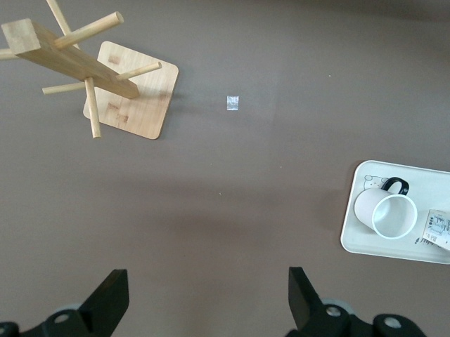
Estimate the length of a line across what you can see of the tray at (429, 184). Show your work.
Real size ≈ 21.9 cm
Opposite edges: (394, 257), (405, 165)
Size in the image = √((405 − 394)² + (257 − 165)²) = 93 px
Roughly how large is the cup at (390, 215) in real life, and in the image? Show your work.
Real size ≈ 11.2 cm
Opposite edges: (376, 188), (401, 237)
Size in the image = √((401 − 376)² + (237 − 188)²) = 55 px
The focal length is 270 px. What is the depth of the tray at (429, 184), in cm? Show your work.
Distance from the camera = focal length × real size ÷ size in the image = 270 × 21.9 ÷ 93 = 63.6 cm
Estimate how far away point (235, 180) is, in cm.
59.8
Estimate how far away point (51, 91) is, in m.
0.398
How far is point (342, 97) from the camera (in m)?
0.585
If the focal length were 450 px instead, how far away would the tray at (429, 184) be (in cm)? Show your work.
Distance from the camera = focal length × real size ÷ size in the image = 450 × 21.9 ÷ 93 = 106.0 cm
